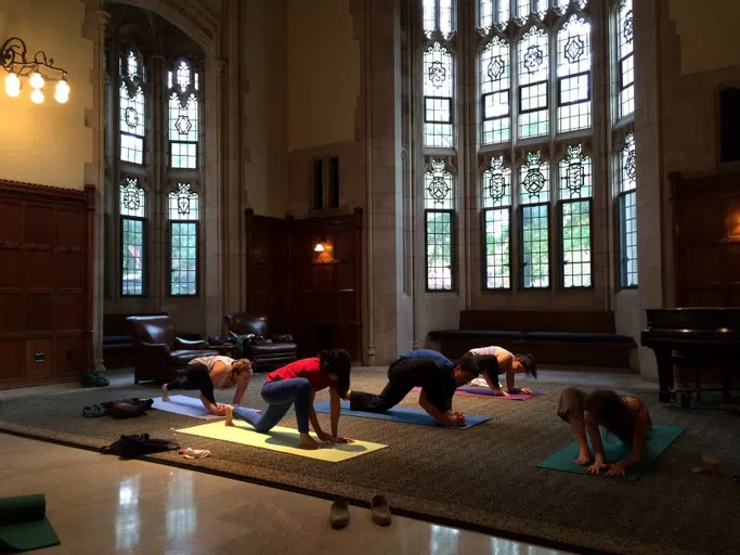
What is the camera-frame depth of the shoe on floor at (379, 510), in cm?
347.1
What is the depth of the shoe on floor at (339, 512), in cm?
340.0
